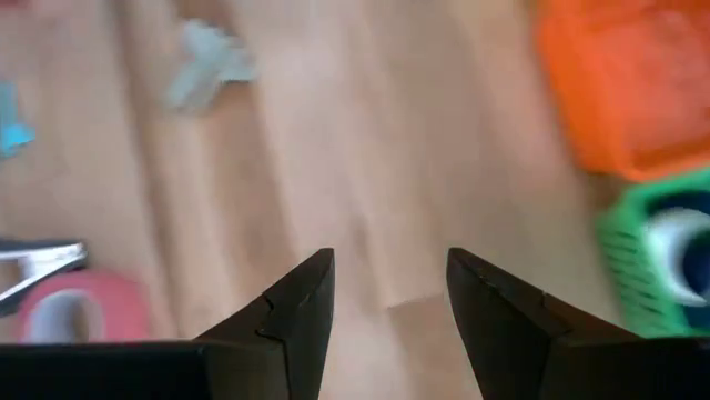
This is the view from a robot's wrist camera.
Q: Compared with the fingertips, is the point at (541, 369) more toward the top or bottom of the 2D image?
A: bottom
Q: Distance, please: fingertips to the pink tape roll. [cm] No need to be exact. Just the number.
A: 19
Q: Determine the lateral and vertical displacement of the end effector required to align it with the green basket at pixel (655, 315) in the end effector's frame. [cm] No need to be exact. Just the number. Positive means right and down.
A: [13, 5]
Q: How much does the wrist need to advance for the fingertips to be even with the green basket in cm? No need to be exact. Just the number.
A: 4
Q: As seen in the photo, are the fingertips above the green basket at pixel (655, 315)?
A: yes
